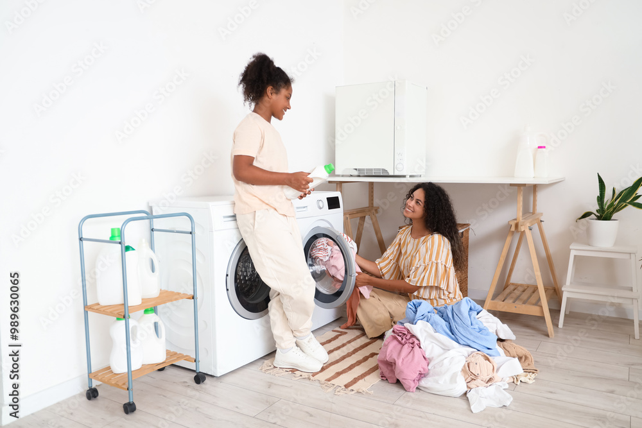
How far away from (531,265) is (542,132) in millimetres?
885

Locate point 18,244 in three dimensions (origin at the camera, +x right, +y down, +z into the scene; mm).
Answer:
(-1129, 113, 1768)

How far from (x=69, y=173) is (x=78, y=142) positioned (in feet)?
0.44

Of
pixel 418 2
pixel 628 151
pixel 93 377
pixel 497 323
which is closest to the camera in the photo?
pixel 93 377

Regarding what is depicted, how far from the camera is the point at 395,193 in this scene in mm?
3643

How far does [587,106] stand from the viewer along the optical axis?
9.61 ft

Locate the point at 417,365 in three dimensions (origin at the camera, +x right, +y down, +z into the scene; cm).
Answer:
(40, 63, 196)

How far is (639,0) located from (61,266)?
3.34m

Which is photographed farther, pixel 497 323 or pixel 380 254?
pixel 380 254

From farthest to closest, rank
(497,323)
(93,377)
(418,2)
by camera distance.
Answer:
(418,2) > (497,323) > (93,377)

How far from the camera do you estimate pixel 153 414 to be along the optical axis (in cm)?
179

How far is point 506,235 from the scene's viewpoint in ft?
10.7

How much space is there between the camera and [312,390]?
199cm

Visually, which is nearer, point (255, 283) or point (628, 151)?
point (255, 283)

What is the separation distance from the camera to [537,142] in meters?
3.08

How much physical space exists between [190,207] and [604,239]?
7.46 feet

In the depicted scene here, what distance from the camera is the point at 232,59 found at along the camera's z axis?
2.69 metres

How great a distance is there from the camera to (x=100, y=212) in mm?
2041

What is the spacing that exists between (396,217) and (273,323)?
67.2 inches

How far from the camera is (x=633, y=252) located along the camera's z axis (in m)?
2.60

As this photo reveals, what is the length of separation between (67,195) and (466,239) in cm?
225

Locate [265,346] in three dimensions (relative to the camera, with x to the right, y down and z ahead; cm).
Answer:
(-27, 65, 233)

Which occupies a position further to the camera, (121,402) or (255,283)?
(255,283)
